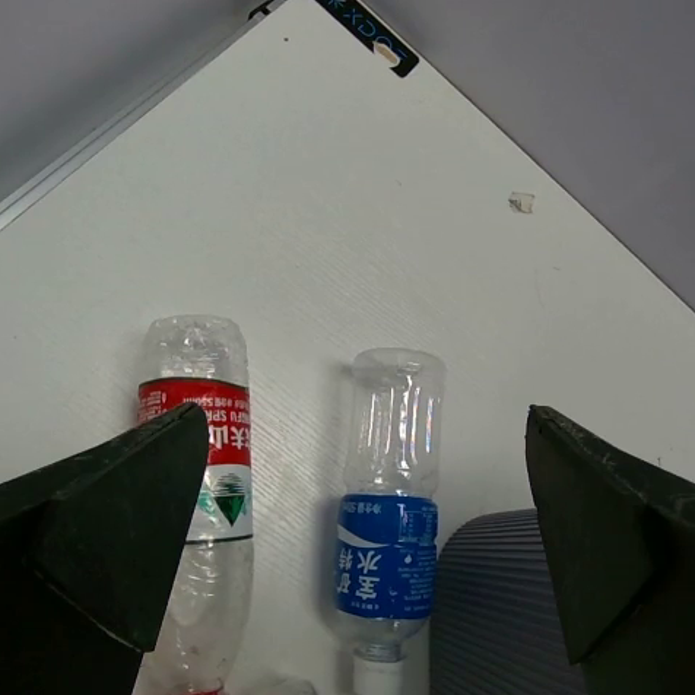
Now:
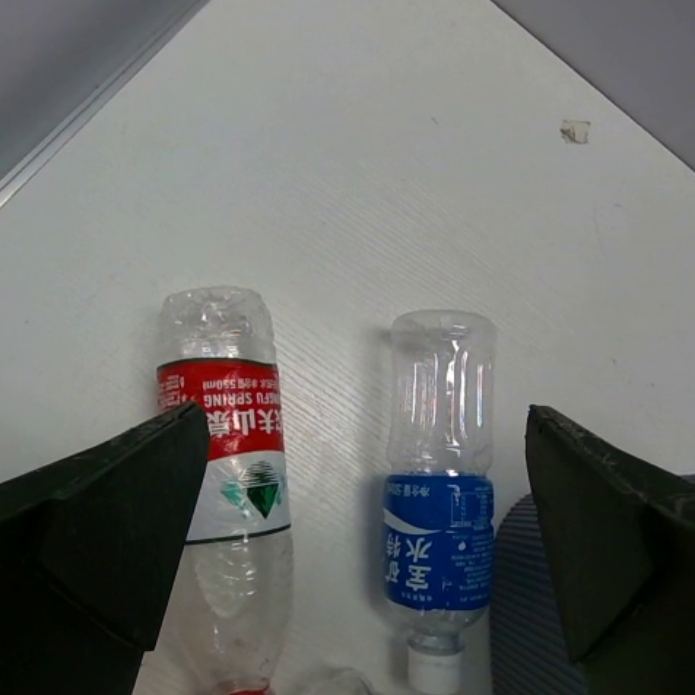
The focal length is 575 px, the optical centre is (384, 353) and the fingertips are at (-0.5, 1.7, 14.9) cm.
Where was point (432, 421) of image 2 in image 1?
[386, 447]
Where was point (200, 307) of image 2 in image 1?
[184, 332]
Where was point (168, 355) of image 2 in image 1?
[151, 374]
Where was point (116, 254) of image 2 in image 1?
[104, 281]
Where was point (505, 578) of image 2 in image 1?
[447, 594]
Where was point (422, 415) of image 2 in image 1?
[377, 441]
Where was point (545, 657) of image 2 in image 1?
[484, 666]
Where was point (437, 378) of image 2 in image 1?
[392, 409]
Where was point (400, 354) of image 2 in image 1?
[359, 387]
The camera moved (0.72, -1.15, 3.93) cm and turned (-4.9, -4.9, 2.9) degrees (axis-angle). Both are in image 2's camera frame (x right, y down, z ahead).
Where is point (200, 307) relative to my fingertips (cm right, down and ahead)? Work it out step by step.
In image 1: (184, 332)
Lens distortion: small
With the camera's turn undone = (184, 332) rotated by (4.9, 4.9, -2.9) degrees = (235, 292)
Disparity in x = 235 - 200 = 35 px
Pixels from centre = 235 - 384 = -149 px
Depth = (focal length · move right - pixels from centre · move ahead) / disparity = (575 · 0.72 - (-149) · 3.93) / 35 = (414 - (-585.57)) / 35 = 999.57 / 35 = 28.6 cm
Right of the camera = (x - centre x) · depth / focal length = (200 - 384) · 28.6 / 575 = -9.2 cm
Down from the camera = (y - centre y) · depth / focal length = (307 - 353) · 28.6 / 575 = -2.3 cm
From the fingertips = (right, down, depth) - fingertips = (-9.2, -2.3, 28.6) - (-0.5, 1.7, 14.9) = (-8.7, -4.0, 13.7) cm
If I closed now, would that point be between the fingertips? no
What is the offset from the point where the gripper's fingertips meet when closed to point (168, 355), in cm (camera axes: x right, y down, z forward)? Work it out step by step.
In image 1: (151, 374)
Lens distortion: small
With the camera's turn undone = (151, 374) rotated by (4.9, 4.9, -2.9) degrees = (207, 335)
Disparity in x = 207 - 168 = 39 px
Pixels from centre = 207 - 384 = -177 px
Depth = (focal length · move right - pixels from centre · move ahead) / disparity = (575 · 0.72 - (-177) · 3.93) / 39 = (414 - (-695.61)) / 39 = 1109.61 / 39 = 28.5 cm
Right of the camera = (x - centre x) · depth / focal length = (168 - 384) · 28.5 / 575 = -10.7 cm
Down from the camera = (y - centre y) · depth / focal length = (355 - 353) · 28.5 / 575 = 0.1 cm
From the fingertips = (right, down, depth) - fingertips = (-10.7, 0.1, 28.5) - (-0.5, 1.7, 14.9) = (-10.2, -1.6, 13.6) cm
If I closed now, would that point be between the fingertips? no
